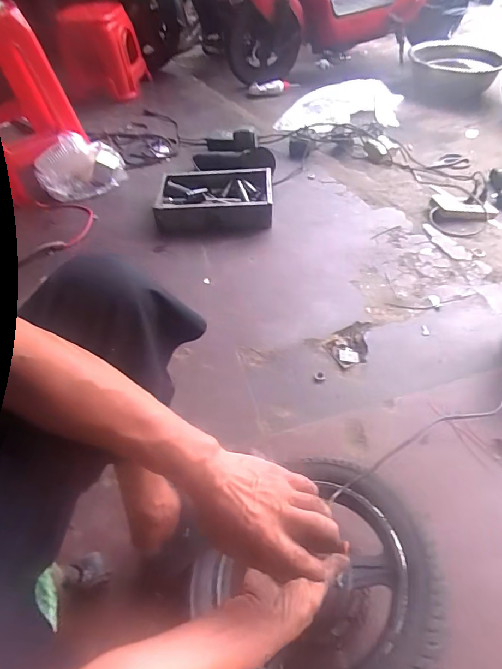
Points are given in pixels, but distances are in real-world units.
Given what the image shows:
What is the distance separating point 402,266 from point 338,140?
0.693 m

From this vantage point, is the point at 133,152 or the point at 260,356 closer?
the point at 260,356

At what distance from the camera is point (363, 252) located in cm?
114.0

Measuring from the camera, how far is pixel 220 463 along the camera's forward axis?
0.416 metres

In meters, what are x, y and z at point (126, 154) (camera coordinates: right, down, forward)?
(-0.487, -0.703, 1.649)

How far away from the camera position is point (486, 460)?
75.3cm

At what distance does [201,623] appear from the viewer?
397 millimetres

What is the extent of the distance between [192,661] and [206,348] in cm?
64.7

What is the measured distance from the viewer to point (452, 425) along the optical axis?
0.784m

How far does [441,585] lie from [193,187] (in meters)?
1.215

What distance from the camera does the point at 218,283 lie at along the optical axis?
3.642ft

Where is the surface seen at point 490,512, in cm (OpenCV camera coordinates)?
(39.9, 29.7, 70.4)

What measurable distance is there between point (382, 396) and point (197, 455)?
1.799ft

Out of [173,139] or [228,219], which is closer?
[228,219]

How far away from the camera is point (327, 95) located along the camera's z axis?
6.104 ft

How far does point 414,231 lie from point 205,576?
1.016 meters

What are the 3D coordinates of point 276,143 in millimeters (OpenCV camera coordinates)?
(96, -709, 1563)

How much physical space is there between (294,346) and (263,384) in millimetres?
129

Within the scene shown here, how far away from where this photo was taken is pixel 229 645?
38.1 cm

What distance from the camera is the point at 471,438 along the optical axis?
77.2 cm

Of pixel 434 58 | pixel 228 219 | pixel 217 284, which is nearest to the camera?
pixel 217 284

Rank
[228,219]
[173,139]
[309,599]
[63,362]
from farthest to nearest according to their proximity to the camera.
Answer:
[173,139] > [228,219] > [309,599] > [63,362]
